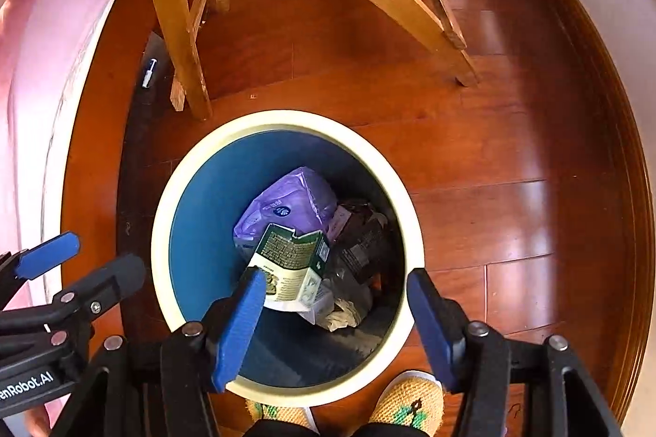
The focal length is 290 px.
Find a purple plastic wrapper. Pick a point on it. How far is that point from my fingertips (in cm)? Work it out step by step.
Where the fingertips would meet: at (339, 273), depth ≈ 12.9 cm
Purple plastic wrapper: at (301, 202), depth ≈ 32.0 cm
Ahead = object depth - fingertip depth = 32.0 - 12.9 = 19.1 cm
Right of the fingertips ≈ -4.0 cm
Down from the fingertips ≈ -2.7 cm
Distance = √(ahead² + right² + down²) = √(19.1² + (-4.0)² + (-2.7)²) = 19.7 cm
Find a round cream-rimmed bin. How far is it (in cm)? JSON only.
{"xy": [327, 130], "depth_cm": 23.2}
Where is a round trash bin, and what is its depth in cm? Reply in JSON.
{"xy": [296, 363], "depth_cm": 25.4}
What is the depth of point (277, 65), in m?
0.533
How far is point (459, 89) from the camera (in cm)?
45.0
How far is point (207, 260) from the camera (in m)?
0.293
